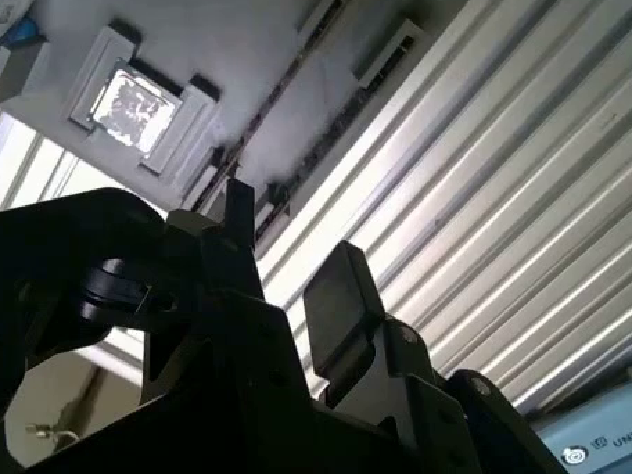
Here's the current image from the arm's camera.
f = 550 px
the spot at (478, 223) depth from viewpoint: 33 cm
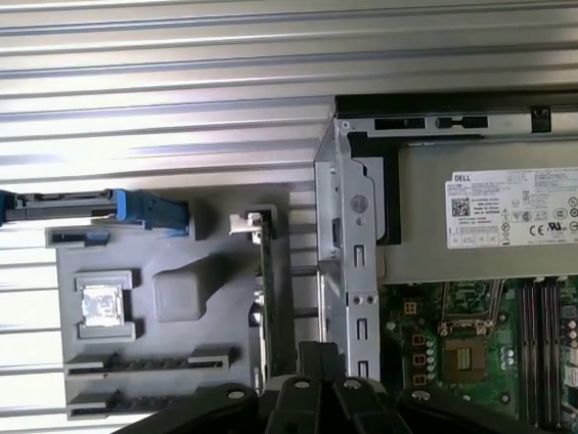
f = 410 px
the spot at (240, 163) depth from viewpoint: 38 cm
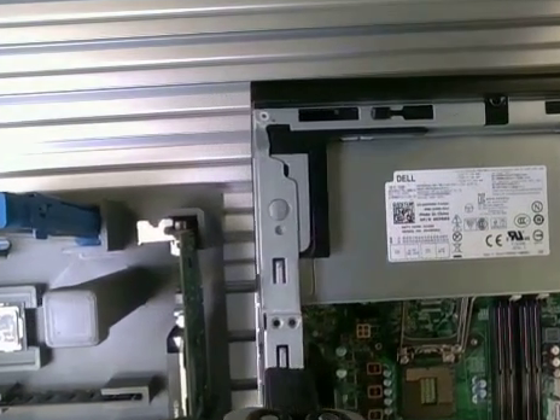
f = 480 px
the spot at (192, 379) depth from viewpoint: 30 cm
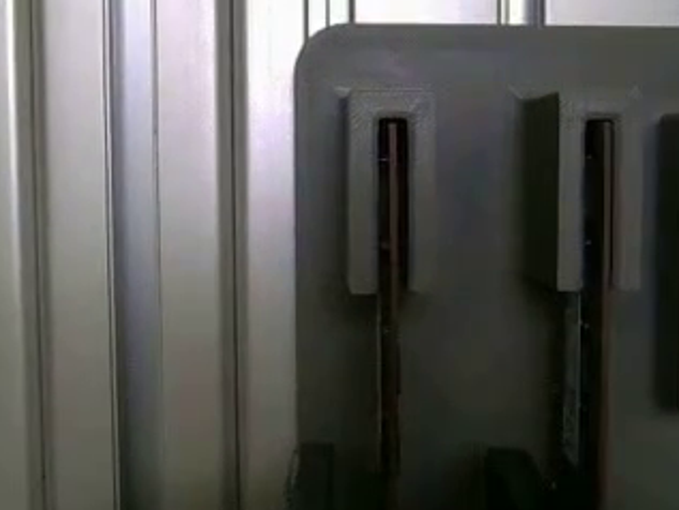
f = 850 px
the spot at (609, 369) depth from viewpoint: 16 cm
